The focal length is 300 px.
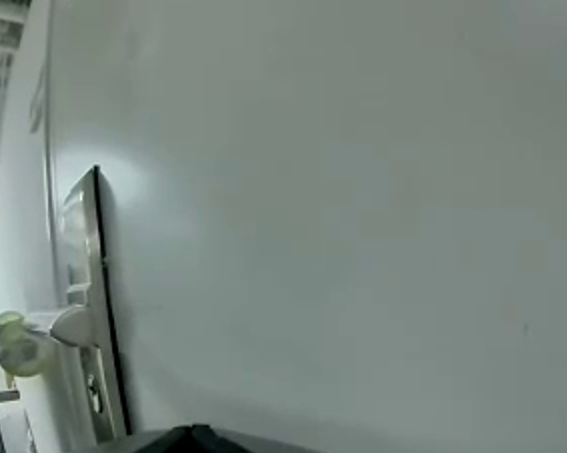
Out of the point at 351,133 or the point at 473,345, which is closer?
the point at 473,345

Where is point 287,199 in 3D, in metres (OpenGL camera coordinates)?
(0.002, 0.011, -0.123)

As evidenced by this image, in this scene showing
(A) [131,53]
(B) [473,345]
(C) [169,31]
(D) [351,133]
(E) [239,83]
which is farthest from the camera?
(A) [131,53]

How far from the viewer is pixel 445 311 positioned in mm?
90

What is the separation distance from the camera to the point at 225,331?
0.461 feet

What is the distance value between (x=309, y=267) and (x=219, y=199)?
0.056m

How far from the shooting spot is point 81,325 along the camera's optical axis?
0.123m

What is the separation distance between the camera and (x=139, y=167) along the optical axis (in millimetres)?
186

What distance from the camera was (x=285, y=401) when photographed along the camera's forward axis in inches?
4.70

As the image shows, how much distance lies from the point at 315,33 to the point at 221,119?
5.7cm

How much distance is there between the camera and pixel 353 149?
108 millimetres

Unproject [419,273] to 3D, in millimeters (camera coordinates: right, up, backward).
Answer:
(43, -14, -96)

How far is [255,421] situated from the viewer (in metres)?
0.128

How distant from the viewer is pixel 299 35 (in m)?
0.120

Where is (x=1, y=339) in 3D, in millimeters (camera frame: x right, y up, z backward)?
(-516, -200, -378)

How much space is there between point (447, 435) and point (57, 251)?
46.0 centimetres

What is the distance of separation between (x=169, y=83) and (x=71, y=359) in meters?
0.407

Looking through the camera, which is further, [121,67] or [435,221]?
[121,67]

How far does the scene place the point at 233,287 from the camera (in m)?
0.138

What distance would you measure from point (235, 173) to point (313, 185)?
0.131 feet

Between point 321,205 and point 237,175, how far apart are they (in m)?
0.044

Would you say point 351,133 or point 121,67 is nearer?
point 351,133

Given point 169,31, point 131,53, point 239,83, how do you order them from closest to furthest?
point 239,83 < point 169,31 < point 131,53
